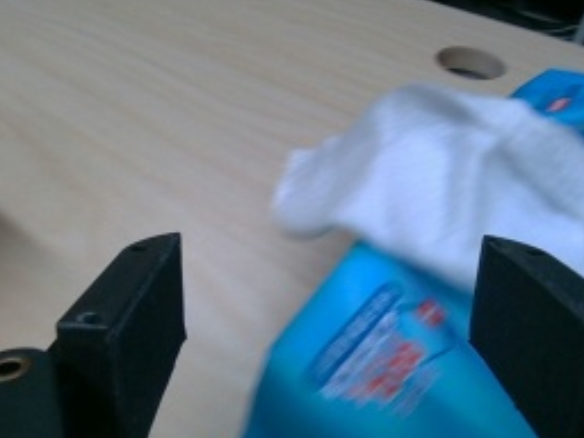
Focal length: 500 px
The camera is separated from the white wipe at (468, 185) by 0.141m.
The straight-line distance between the white wipe at (468, 185) and the blue wipes pack at (439, 384) is 0.057m.
The estimated distance from the spot at pixel (521, 286) to the spot at pixel (427, 106) is 0.092m.
In camera coordinates, the blue wipes pack at (439, 384) has a depth of 0.115m.
The spot at pixel (427, 106) lies at roughly 0.161m from the camera.
The spot at pixel (386, 69) appears at a camera distance of 0.347m.
The spot at pixel (352, 222) is at a depth of 0.146m.
The depth at the spot at pixel (539, 21) is 2.067m.
